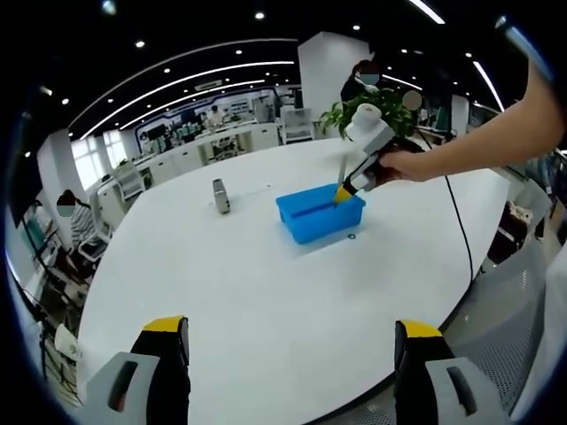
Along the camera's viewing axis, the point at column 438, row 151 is 20.3 cm out.
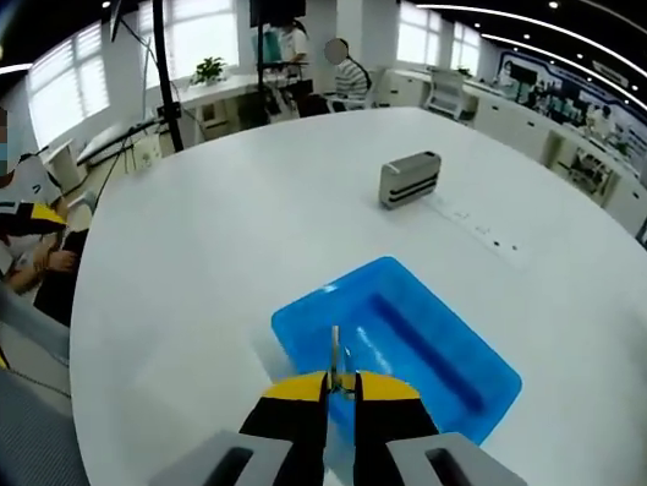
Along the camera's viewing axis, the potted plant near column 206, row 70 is 210.1 cm out.
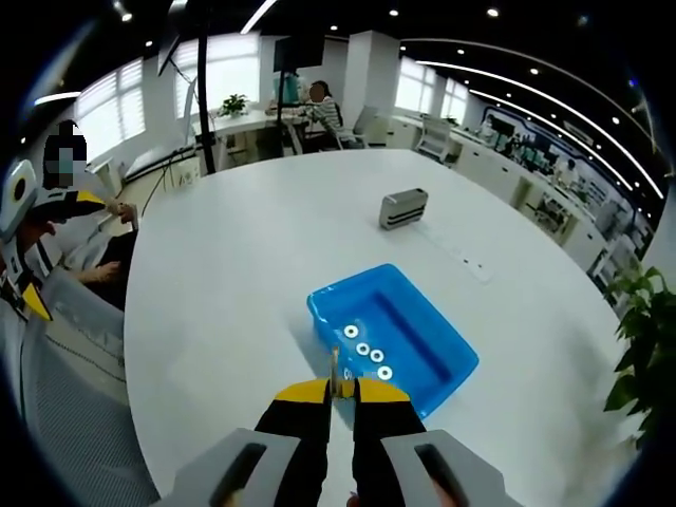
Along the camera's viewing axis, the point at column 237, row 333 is 24.3 cm out.
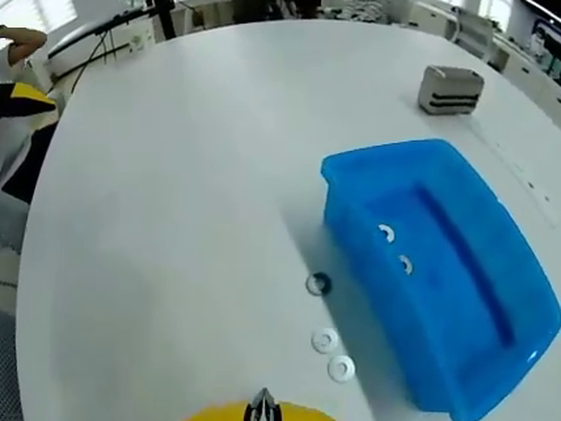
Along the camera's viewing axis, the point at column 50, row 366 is 12.4 cm out.
